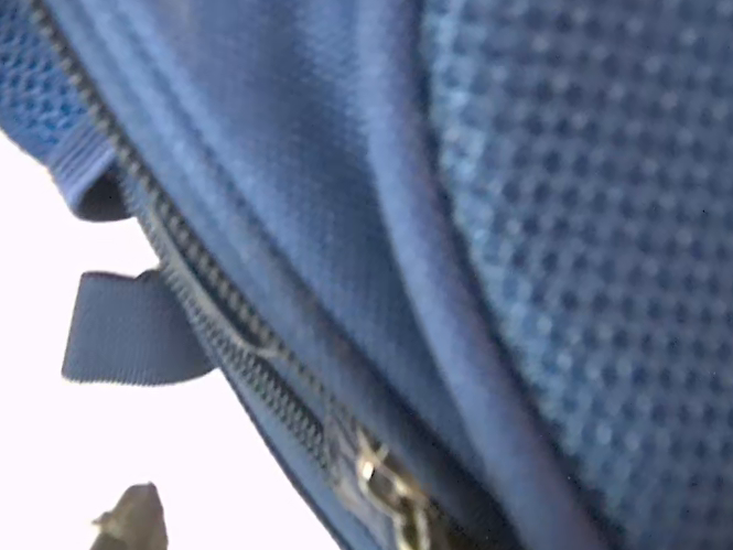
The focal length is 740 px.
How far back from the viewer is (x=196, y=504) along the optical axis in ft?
0.677

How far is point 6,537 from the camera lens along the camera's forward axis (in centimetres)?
23.6

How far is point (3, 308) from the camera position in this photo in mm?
236

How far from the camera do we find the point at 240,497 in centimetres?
20.1

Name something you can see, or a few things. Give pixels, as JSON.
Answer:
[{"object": "metal zipper slider", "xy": [390, 500]}]

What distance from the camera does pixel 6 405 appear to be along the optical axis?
0.236m

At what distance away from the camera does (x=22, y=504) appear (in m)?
0.232

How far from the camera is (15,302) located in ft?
0.766

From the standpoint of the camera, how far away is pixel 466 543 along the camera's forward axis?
78 mm
